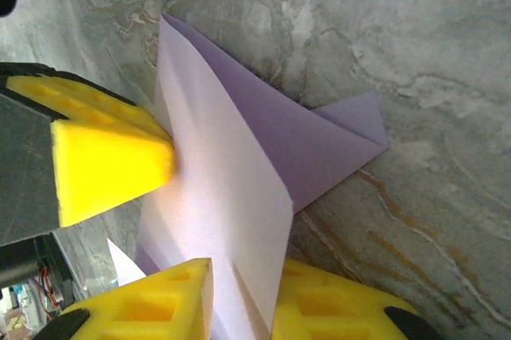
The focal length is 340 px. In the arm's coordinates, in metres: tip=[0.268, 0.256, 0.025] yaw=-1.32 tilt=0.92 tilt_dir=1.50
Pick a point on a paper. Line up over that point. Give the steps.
Paper: pixel (232, 178)
Spot straight below the gripper: (238, 271)
Gap right in the picture ~ -0.005 m
Gap up in the picture ~ 0.024 m
Picture right, in the arm's axes = (cos(yaw), sin(yaw)) = (cos(-1.32), sin(-1.32)) = (0.248, -0.969)
Picture up, in the arm's axes = (-sin(yaw), cos(yaw)) = (0.969, 0.248)
Move = gap right * picture right + gap up * picture up = -0.005 * (0.248, -0.969) + 0.024 * (0.969, 0.248) = (0.022, 0.011) m
New position = tip + move = (0.268, 0.256) + (0.022, 0.011) = (0.290, 0.267) m
Length of the move = sqrt(0.022**2 + 0.011**2) = 0.025 m
Lined up already (within 0.02 m)? 0.025 >= 0.02, so no
